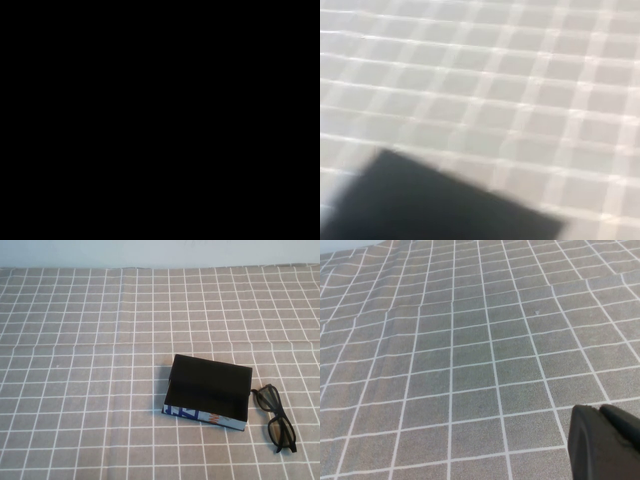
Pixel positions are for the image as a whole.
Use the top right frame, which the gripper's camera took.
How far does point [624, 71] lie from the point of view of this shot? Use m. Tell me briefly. Point [624, 71] is at a depth of 0.582 m.
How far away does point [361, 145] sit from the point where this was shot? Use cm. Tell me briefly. From the lens, point [361, 145] is about 53.8 cm away.
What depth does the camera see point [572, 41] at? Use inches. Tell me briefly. The z-distance from the camera to point [572, 41] is 24.4 in.
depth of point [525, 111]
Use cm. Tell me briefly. Measured from the camera, point [525, 111] is 55.5 cm away.
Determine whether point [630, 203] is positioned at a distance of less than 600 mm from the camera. Yes.
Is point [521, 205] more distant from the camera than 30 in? No.
